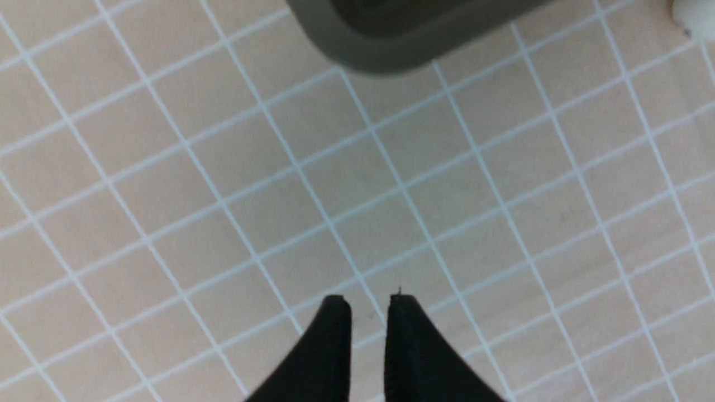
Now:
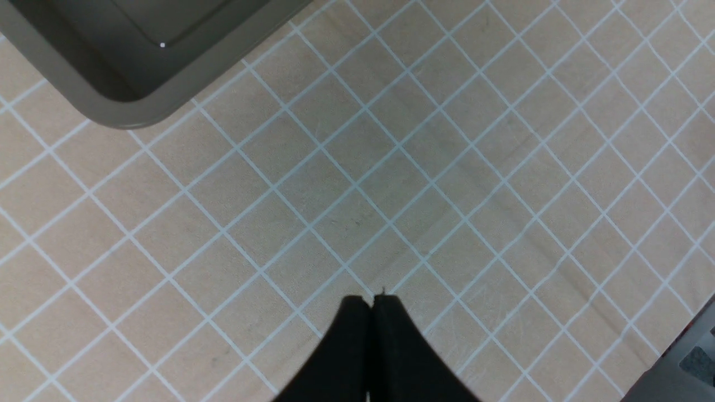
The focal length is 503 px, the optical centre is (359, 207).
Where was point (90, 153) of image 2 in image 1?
[273, 50]
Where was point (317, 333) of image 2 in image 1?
[475, 328]
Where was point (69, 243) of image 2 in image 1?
[229, 156]
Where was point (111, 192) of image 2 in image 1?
[288, 106]
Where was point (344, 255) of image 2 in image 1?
[534, 250]
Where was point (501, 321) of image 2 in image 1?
[684, 370]
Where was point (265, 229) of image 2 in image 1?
[452, 196]
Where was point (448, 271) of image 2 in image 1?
[649, 300]
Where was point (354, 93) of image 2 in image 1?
[619, 45]
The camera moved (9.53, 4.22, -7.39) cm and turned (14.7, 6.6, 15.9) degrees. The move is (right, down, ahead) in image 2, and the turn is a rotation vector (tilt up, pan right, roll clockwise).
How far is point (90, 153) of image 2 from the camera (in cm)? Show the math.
In image 1: (273, 50)
Lens distortion: small
Without the rotation = (273, 50) rotated by (-14.7, -6.6, -15.9) degrees = (195, 217)
Disparity in x = 195 - 90 = 105 px
Pixels from centre = 195 - 359 = -164 px
Depth = (focal length × move right - pixels from centre × move ahead) / disparity = (503 × 9.53 - (-164) × (-7.39)) / 105 = (4793.59 - 1211.96) / 105 = 3581.63 / 105 = 34.1 cm
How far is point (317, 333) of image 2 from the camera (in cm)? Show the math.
In image 1: (475, 328)
Lens distortion: small
Without the rotation = (475, 328) rotated by (-14.7, -6.6, -15.9) degrees = (473, 438)
Disparity in x = 473 - 317 = 156 px
Pixels from centre = 473 - 359 = 114 px
Depth = (focal length × move right - pixels from centre × move ahead) / disparity = (503 × 9.53 - 114 × (-7.39)) / 156 = (4793.59 - (-842.46)) / 156 = 5636.05 / 156 = 36.1 cm
